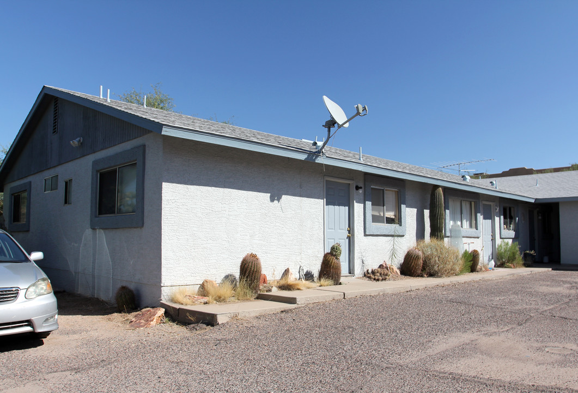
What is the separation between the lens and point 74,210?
10.4 m

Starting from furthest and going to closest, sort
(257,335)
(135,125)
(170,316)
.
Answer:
1. (135,125)
2. (170,316)
3. (257,335)

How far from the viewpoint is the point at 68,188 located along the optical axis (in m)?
10.9

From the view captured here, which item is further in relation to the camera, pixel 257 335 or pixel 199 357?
pixel 257 335

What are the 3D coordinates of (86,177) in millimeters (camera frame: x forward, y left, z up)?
(9984, 4544, 435)

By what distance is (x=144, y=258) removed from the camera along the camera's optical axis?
789cm

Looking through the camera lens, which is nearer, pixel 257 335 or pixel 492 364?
pixel 492 364

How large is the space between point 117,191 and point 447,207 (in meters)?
10.3

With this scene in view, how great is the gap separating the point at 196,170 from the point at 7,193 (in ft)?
35.2

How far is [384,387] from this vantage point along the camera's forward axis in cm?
389

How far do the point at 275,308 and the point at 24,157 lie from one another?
35.2 ft

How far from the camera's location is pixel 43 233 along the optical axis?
39.3ft

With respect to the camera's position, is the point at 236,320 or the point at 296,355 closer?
the point at 296,355

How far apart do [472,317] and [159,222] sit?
17.4 ft

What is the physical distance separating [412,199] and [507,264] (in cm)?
598

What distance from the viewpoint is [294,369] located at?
175 inches

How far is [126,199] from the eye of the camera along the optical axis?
8672 mm

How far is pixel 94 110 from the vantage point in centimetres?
988

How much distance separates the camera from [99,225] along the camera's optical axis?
30.2ft

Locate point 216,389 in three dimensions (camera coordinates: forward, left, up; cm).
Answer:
(393, 65, -171)

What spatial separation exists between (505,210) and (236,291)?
14556 millimetres

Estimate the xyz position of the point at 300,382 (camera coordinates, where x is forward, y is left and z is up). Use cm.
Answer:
(406, -10, -170)

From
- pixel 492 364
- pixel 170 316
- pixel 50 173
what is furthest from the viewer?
pixel 50 173
